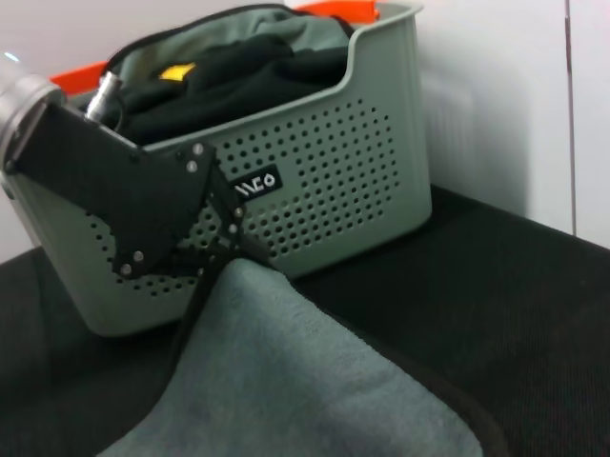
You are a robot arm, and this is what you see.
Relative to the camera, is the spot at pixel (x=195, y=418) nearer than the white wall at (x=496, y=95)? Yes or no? Yes
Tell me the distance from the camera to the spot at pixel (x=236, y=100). 42 centimeters
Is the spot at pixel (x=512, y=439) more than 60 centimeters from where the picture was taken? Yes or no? No
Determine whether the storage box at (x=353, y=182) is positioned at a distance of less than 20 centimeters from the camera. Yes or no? No
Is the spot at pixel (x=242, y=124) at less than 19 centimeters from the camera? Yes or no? No
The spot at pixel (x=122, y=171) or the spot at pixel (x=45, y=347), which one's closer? The spot at pixel (x=122, y=171)
